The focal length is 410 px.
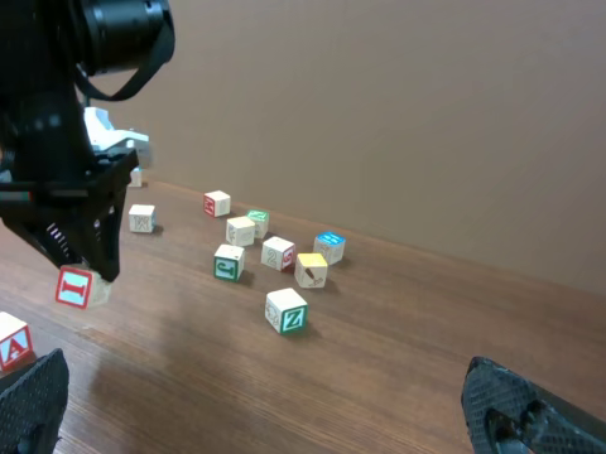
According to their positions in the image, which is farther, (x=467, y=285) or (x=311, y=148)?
(x=311, y=148)

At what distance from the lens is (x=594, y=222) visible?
1.781 ft

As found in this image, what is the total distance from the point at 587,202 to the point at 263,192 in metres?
0.45

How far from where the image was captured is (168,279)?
0.46m

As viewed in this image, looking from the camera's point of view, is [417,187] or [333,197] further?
[333,197]

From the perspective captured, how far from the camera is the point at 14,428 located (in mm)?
71

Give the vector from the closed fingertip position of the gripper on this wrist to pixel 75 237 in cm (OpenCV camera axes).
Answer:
(-14.8, -2.7, 17.4)

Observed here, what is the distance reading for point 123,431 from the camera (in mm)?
276

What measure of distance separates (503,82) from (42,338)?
0.58 metres

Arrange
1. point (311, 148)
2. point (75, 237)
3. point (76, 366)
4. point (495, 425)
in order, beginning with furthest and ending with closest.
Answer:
point (311, 148) → point (76, 366) → point (75, 237) → point (495, 425)

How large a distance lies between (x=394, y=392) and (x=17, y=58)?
362mm

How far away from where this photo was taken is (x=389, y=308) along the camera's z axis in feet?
1.54

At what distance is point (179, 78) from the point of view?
0.67 meters

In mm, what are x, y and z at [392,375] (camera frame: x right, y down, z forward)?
(78, 132, 371)

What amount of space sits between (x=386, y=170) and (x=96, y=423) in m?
0.48

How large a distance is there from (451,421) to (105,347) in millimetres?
294

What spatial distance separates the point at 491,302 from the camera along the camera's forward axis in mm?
512

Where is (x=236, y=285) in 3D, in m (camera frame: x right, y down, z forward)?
(-0.077, 0.067, 0.466)

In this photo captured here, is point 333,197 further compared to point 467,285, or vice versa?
point 333,197

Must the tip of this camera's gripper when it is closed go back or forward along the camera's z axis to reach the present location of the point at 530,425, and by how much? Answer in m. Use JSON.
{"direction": "back", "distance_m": 0.019}

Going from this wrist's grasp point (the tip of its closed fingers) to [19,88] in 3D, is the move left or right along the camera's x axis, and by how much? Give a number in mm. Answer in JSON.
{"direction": "left", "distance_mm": 157}

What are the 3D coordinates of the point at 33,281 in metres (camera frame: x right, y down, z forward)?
(-0.291, 0.059, 0.415)

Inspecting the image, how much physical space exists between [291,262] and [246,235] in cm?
7.8

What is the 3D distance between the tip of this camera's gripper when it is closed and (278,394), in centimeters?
25.6

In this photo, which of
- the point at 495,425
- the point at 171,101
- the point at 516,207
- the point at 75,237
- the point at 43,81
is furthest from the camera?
the point at 171,101

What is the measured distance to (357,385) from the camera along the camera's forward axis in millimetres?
353

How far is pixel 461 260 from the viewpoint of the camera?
60.8 centimetres
